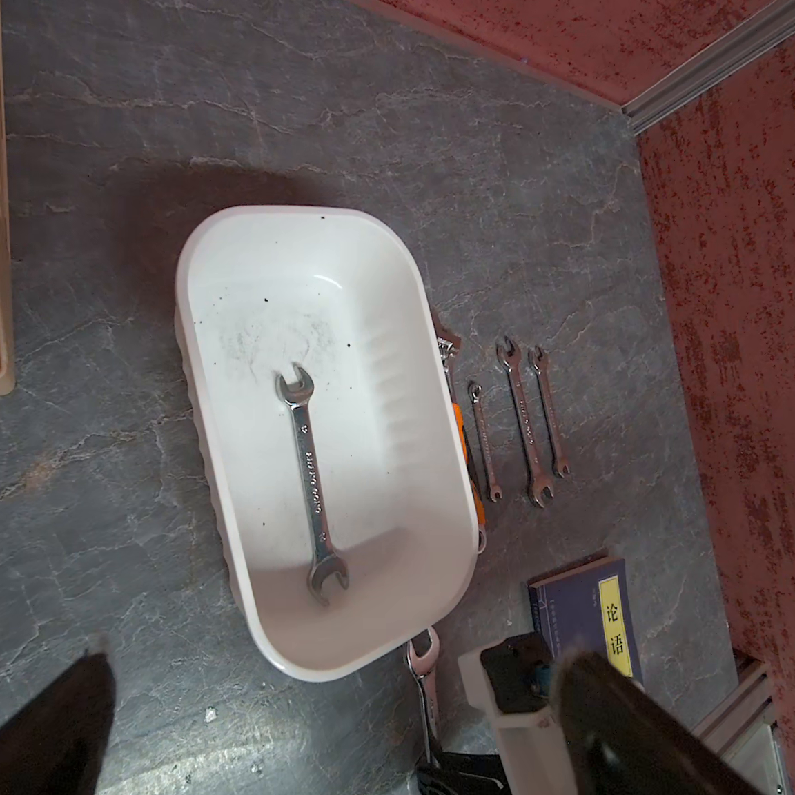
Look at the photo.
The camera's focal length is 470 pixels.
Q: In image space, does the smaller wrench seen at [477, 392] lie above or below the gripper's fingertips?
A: Above.
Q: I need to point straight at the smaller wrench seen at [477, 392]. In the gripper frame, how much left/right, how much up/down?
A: Right 12.7 centimeters, down 8.8 centimeters.
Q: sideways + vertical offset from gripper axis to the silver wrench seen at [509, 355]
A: Right 16.7 centimeters, down 6.9 centimeters.
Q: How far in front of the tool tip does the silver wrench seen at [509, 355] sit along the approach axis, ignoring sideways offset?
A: 36.0 centimeters.
